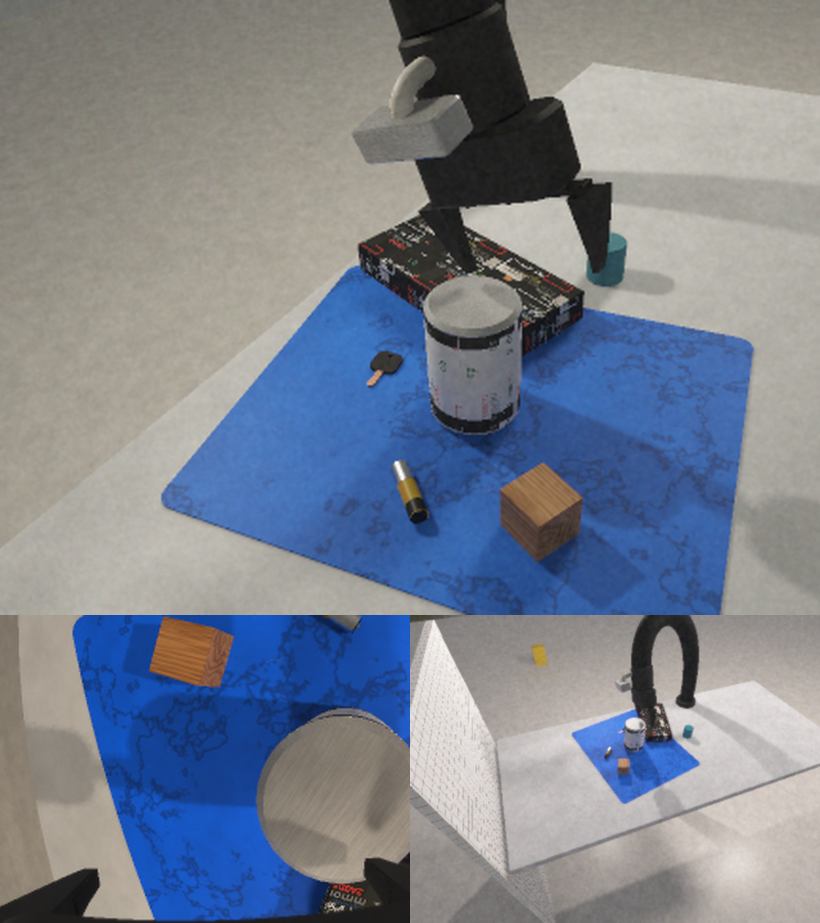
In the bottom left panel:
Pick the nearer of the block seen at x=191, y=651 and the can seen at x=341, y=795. The can
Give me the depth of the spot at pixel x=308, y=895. 0.267 m
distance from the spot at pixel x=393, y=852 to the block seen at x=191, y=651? 0.168 m
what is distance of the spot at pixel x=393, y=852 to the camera 0.131 m
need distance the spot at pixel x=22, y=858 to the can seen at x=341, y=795 1.917 m
